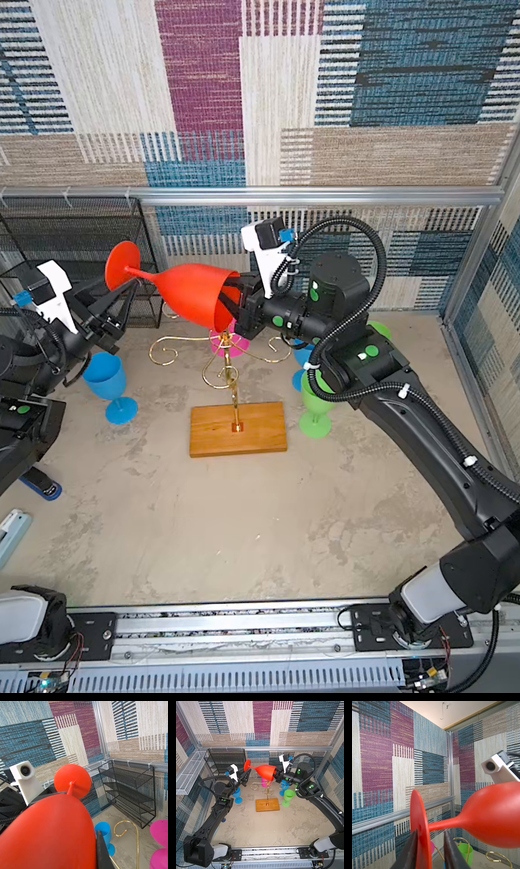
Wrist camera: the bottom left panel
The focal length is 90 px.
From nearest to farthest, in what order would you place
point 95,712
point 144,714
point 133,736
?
point 144,714 < point 133,736 < point 95,712

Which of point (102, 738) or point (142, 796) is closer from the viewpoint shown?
point (142, 796)

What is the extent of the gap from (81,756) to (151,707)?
0.467 m

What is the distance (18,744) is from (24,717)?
134 millimetres

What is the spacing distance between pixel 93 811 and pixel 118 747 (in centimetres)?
54.9

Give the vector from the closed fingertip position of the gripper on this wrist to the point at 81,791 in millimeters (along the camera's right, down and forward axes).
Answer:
(-13, -39, 76)

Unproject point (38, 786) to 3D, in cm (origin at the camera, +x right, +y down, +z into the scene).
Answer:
(-10.7, 0.3, 24.3)

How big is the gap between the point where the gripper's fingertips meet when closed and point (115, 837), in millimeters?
585

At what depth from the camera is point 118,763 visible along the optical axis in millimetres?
607

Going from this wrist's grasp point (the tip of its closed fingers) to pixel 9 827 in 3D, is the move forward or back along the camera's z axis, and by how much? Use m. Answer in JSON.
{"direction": "back", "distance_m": 0.026}

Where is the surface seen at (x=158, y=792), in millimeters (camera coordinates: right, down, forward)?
(408, 42, 474)

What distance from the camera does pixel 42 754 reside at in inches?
23.98

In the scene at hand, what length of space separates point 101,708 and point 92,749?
0.827 feet

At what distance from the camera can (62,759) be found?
658 mm

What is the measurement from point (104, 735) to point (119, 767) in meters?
0.255

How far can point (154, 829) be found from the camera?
0.668 feet

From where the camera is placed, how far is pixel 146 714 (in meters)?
0.368

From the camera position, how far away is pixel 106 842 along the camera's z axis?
462 millimetres

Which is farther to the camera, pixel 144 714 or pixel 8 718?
pixel 8 718

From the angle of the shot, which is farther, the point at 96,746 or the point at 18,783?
the point at 96,746

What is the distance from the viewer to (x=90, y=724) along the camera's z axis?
0.664 m

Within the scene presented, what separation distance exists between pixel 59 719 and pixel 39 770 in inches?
12.41

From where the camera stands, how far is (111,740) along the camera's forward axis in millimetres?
643

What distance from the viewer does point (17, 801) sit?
26.2cm

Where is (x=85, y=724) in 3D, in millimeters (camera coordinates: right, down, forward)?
(14, -389, 651)

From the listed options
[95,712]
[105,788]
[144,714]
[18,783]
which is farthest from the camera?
[105,788]

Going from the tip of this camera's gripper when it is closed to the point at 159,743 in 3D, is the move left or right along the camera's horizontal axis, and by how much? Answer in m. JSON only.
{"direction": "right", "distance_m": 0.314}
